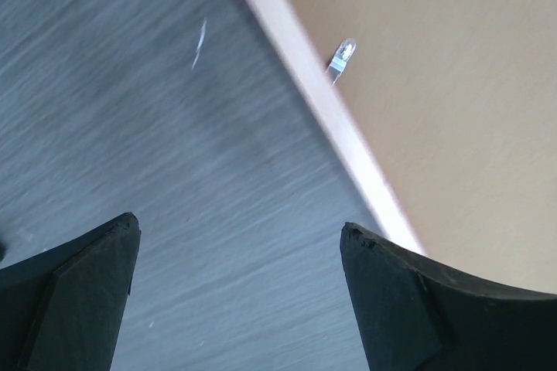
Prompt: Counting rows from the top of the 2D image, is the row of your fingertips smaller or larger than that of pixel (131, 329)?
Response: smaller

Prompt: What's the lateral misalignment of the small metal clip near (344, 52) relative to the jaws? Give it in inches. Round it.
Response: right: 2 in

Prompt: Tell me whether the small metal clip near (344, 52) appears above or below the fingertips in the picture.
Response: above

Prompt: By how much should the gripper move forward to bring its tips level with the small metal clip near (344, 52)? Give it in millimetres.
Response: 82 mm

